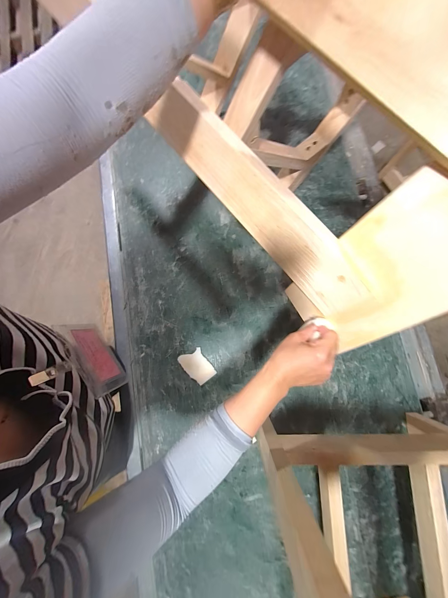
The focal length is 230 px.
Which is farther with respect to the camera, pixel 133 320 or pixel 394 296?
pixel 133 320

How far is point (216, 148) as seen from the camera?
0.34 metres

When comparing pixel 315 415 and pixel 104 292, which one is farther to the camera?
pixel 104 292

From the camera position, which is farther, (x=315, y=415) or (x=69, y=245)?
(x=69, y=245)

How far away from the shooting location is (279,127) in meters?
0.83

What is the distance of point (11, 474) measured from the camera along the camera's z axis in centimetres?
16.5

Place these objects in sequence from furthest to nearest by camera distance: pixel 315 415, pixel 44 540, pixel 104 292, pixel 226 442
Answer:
1. pixel 104 292
2. pixel 315 415
3. pixel 226 442
4. pixel 44 540

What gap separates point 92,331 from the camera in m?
0.33

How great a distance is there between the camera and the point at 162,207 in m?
0.78

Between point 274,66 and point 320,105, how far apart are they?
2.286 feet

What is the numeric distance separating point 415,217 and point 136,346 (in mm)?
700

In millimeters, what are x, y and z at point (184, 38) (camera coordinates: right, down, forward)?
(-38, -252, 223)

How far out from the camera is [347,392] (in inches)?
26.54

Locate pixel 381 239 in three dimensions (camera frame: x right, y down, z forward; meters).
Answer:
(0.188, -0.071, 0.275)

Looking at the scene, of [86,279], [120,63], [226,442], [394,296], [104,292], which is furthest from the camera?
[86,279]

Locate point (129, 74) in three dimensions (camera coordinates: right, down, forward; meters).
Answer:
(-0.090, -0.214, 0.219)

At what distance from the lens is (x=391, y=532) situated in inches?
24.05

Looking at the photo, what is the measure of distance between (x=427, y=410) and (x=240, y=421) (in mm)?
713

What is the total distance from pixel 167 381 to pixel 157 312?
8.34 inches

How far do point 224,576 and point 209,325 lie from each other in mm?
662

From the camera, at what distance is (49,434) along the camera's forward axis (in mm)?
186

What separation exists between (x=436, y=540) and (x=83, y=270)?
1.89 m

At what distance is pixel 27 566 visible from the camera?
6.11 inches
